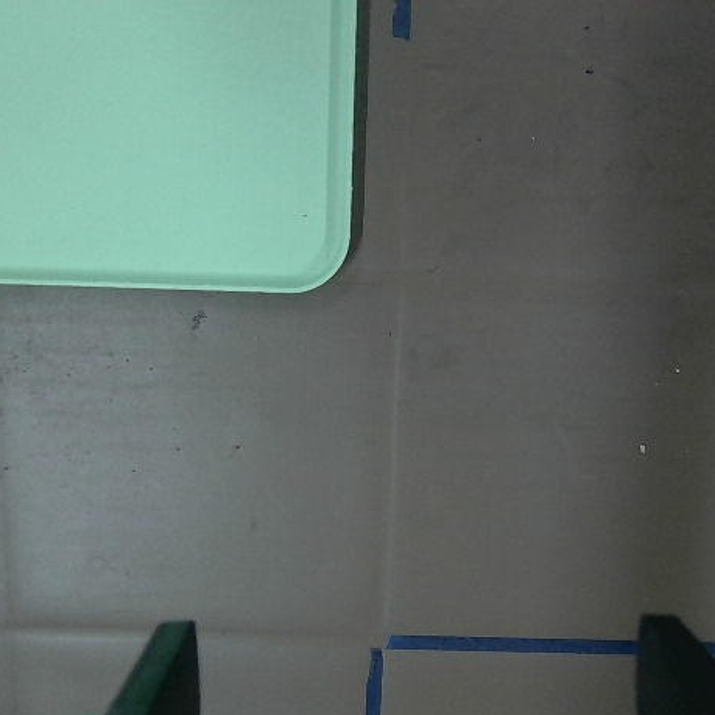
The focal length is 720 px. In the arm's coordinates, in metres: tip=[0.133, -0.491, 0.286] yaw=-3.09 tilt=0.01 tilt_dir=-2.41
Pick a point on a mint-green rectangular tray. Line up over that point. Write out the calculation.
Mint-green rectangular tray: pixel (147, 144)
Where the gripper would land: (378, 417)
Gap right in the image ≈ -0.131 m
Gap up in the image ≈ 0.165 m
Image right, in the arm's axes = (cos(yaw), sin(yaw)) = (cos(-3.09), sin(-3.09)) = (-0.999, -0.052)
Image up, in the arm's axes = (-sin(yaw), cos(yaw)) = (0.052, -0.999)
Move = gap right × image right + gap up × image up = -0.131 × (-0.999, -0.052) + 0.165 × (0.052, -0.999) = (0.139, -0.158) m
New position = tip + move = (0.133, -0.491) + (0.139, -0.158) = (0.272, -0.649) m
Distance to move = √(0.139² + (-0.158)²) = 0.210 m
Already lined up (within 0.02 m)? 0.210 ≥ 0.02, so no
